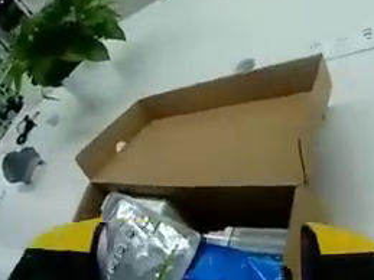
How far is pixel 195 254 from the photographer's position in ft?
0.89

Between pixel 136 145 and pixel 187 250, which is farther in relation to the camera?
pixel 136 145

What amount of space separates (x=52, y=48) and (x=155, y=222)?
0.53 meters

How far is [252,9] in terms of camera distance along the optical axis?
23.69 inches

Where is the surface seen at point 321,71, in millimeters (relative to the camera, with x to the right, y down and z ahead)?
(133, -64, 274)

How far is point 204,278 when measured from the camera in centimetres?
24.8

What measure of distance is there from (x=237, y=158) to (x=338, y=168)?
110mm

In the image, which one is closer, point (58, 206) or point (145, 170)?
point (145, 170)

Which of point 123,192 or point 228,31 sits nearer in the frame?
point 123,192

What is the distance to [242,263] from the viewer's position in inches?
9.36

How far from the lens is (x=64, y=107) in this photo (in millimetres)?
1033

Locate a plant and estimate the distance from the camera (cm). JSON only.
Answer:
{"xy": [64, 33], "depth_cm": 64.9}

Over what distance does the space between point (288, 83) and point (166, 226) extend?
203 mm

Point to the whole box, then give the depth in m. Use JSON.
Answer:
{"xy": [208, 142], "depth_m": 0.337}

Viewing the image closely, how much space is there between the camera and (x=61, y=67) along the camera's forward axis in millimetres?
678

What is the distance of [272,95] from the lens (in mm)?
345

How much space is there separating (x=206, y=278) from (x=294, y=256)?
93 millimetres

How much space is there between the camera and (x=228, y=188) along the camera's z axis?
10.06 inches

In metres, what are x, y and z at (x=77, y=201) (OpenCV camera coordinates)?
(-0.220, 0.130, 0.583)

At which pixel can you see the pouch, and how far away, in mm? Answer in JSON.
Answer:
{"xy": [143, 257], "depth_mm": 297}
